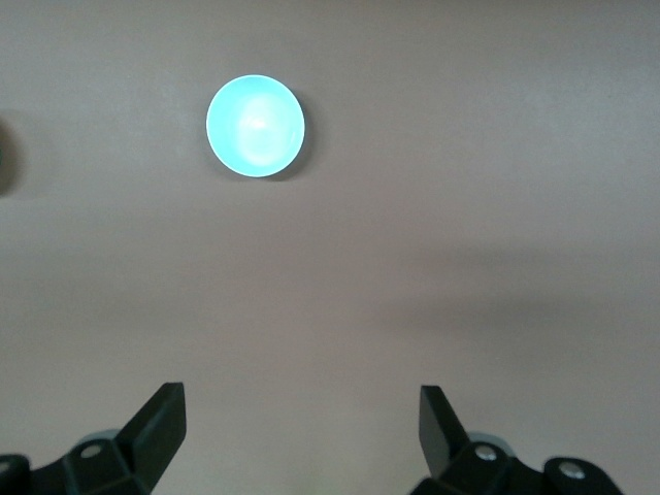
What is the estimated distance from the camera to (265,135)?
52.2cm

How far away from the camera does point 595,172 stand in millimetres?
527

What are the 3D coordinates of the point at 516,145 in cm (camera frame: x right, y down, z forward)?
(24.2, -13.6, 52.3)

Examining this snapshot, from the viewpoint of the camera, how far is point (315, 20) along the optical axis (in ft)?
1.64

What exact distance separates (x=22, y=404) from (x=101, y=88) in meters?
0.49

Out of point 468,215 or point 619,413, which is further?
point 619,413

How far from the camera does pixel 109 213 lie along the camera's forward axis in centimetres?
54.8

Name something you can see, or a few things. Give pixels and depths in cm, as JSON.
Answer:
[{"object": "blue bowl", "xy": [255, 124], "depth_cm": 51.9}]

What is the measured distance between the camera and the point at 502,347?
57.2cm

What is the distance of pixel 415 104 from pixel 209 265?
35.2 cm

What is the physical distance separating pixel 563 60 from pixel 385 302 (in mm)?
390

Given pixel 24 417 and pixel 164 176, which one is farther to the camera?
pixel 24 417

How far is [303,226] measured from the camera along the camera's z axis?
54.7cm

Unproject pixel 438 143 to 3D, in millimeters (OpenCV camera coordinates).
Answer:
(140, -139, 524)

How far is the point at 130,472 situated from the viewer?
109mm

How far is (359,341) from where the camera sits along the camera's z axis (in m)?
0.57

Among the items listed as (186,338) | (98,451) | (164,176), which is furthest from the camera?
(186,338)

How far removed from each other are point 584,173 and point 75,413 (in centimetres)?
81.2
